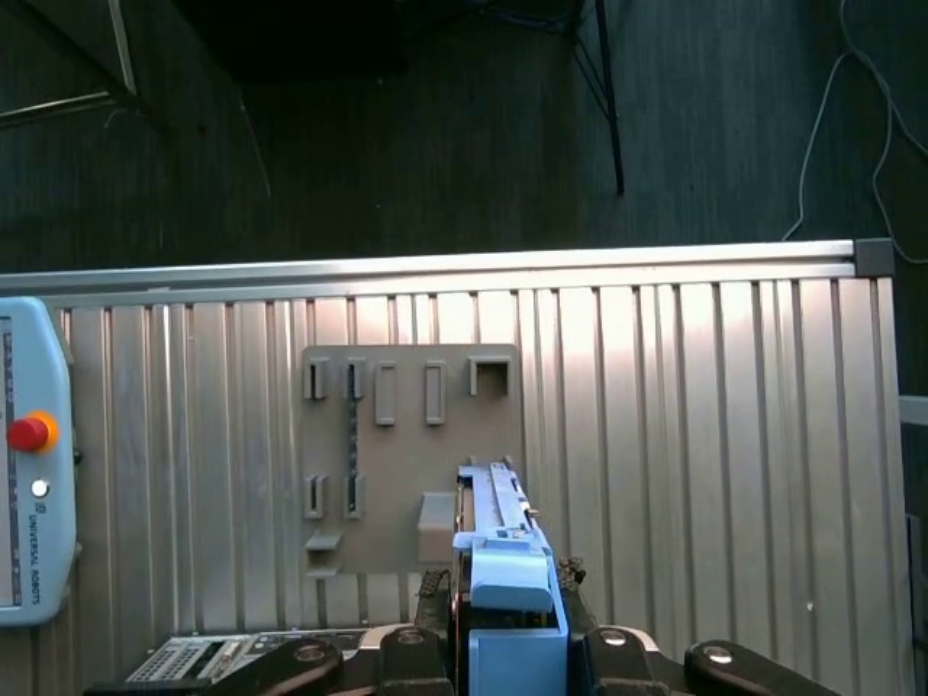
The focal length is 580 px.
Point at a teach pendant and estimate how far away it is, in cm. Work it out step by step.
Location: (31, 480)
Opposite edges: (39, 297), (39, 624)
Span in the image = 624 - 297 = 327 px
Real span ~ 29.0 cm
Distance from the camera = focal length * real span / span in the image = 580 * 29.0 / 327 = 51.4 cm
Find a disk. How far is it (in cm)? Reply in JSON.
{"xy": [506, 558], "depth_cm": 13.1}
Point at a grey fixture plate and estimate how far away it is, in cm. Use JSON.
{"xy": [412, 450], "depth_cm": 54.3}
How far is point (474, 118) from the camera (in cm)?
136.2
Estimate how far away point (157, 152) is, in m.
1.358
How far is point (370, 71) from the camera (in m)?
1.367
